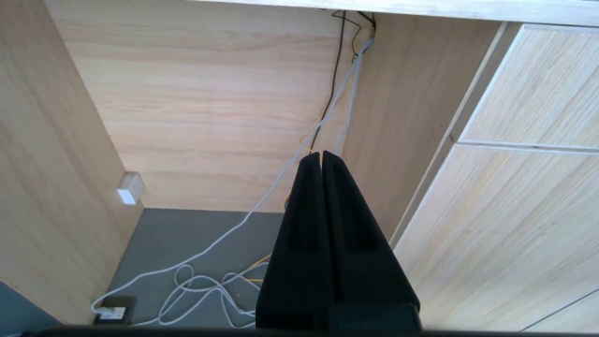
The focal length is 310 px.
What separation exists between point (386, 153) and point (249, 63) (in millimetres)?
427

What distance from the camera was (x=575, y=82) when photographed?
29.0 cm

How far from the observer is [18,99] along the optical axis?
0.650 meters

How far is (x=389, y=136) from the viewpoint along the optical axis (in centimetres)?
53.8

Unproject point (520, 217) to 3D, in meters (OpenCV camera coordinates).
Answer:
(0.312, 0.058, 0.444)

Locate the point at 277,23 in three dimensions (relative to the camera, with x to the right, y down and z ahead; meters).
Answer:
(-0.049, -0.343, 0.706)

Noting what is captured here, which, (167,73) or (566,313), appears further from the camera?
(167,73)

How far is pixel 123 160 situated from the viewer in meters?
1.020

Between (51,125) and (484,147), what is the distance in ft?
2.871

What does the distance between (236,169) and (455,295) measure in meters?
0.710

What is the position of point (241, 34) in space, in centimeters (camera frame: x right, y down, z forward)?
(-13.4, -32.8, 72.4)

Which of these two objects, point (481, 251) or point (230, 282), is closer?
point (481, 251)

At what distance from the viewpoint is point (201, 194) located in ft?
3.711

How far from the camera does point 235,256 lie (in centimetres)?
107.9

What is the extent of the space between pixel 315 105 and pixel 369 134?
9.29 inches

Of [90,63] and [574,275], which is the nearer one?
[574,275]

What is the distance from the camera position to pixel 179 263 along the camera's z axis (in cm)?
105.9

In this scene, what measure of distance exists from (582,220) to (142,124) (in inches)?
39.25

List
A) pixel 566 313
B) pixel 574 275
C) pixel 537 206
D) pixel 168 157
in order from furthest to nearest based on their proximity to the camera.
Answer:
pixel 168 157, pixel 566 313, pixel 574 275, pixel 537 206

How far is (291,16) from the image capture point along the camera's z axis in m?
0.693

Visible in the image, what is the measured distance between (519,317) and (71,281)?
107.9 cm

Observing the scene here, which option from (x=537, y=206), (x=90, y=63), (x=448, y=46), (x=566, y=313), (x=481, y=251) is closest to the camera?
(x=448, y=46)

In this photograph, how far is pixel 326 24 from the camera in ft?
2.299
